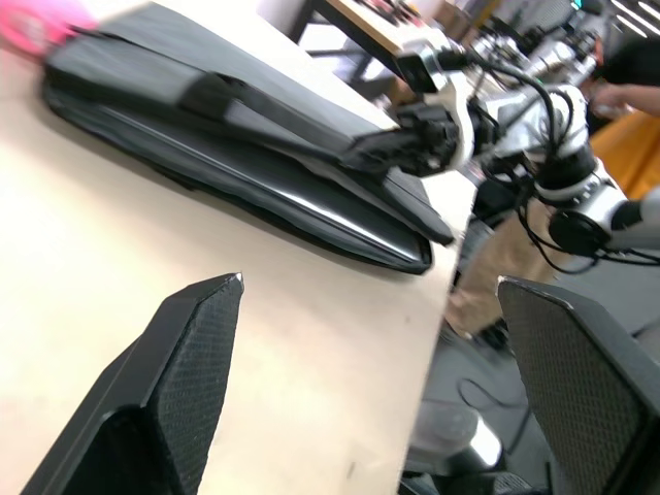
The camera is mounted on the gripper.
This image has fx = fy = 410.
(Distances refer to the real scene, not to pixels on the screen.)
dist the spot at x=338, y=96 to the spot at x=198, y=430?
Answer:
0.671m
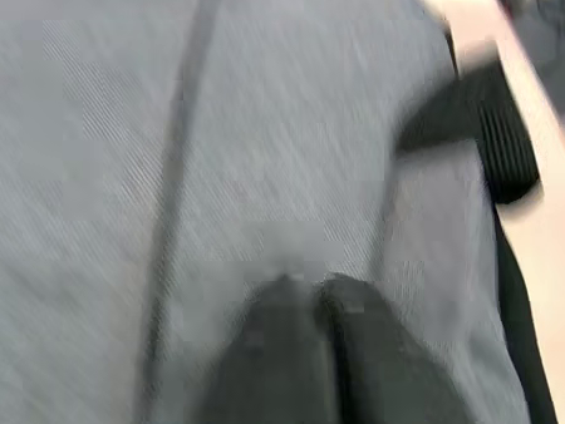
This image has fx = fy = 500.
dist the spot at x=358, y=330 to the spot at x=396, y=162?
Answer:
0.060m
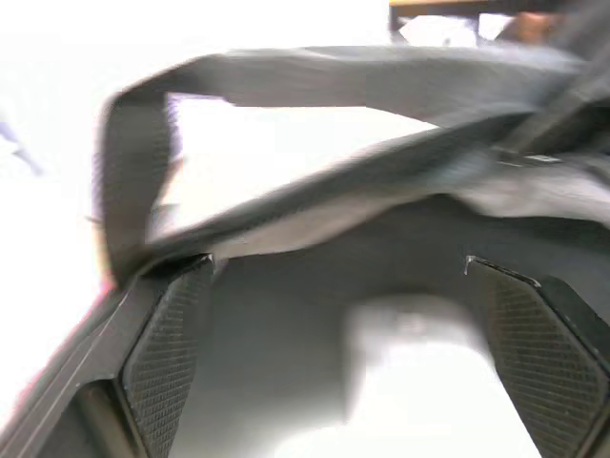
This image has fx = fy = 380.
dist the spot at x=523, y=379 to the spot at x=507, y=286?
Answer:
0.021m
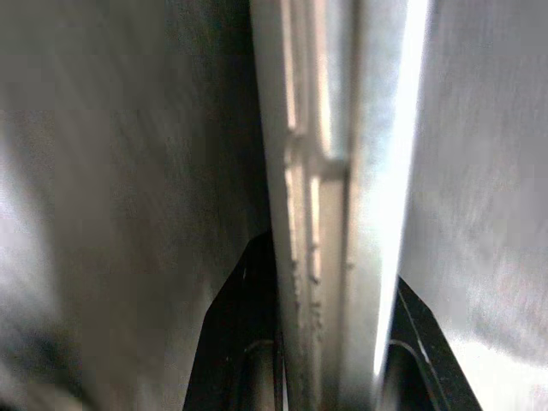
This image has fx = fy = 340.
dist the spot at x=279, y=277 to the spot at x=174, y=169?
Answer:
0.035m
